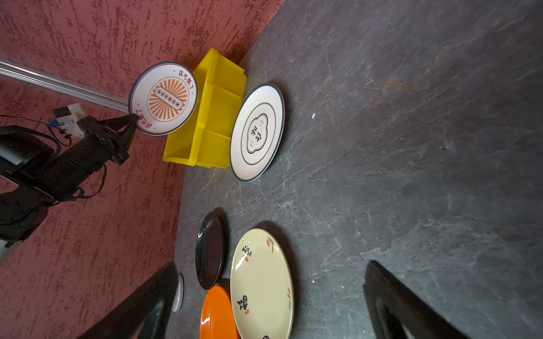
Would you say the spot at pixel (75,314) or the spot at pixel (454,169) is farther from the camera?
spot at pixel (75,314)
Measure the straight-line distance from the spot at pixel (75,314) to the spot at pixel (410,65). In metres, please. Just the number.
0.925
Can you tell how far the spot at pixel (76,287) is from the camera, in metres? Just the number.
0.560
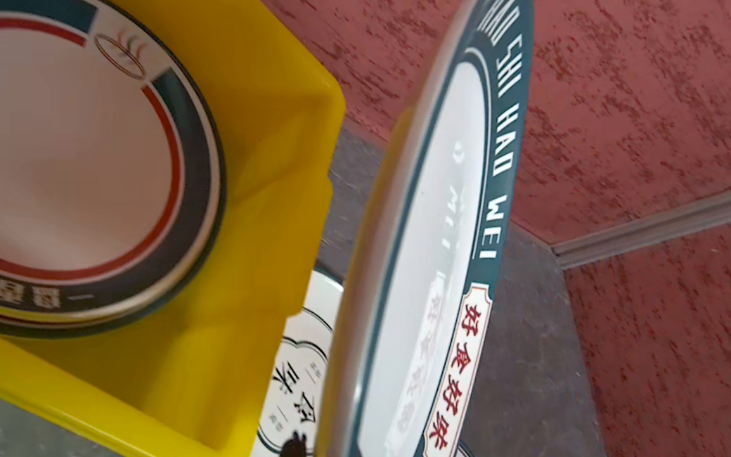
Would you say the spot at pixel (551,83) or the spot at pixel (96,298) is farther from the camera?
spot at pixel (551,83)
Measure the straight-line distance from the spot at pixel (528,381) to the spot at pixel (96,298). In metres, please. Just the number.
0.539
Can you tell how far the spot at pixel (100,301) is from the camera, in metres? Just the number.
0.227
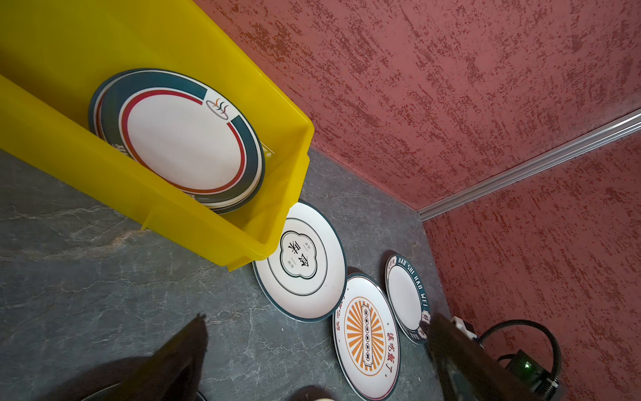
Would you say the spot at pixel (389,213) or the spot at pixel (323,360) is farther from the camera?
spot at pixel (389,213)
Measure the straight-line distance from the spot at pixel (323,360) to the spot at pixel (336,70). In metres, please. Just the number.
0.450
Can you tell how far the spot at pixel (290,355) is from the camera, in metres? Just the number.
0.294
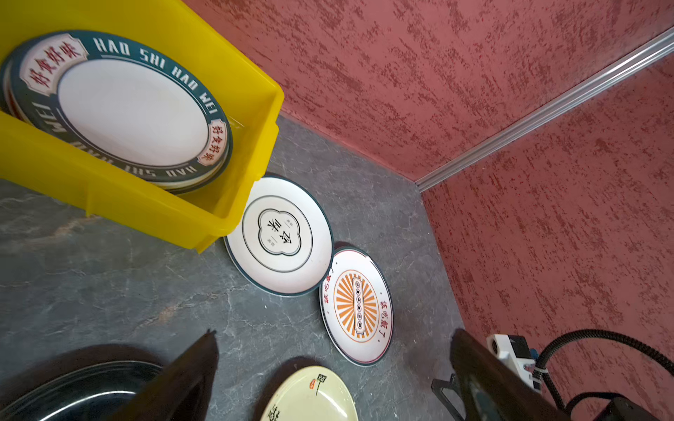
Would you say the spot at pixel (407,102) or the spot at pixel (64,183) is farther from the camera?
spot at pixel (407,102)
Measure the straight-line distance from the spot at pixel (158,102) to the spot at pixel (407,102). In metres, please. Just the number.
0.489
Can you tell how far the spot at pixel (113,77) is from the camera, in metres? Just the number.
0.273
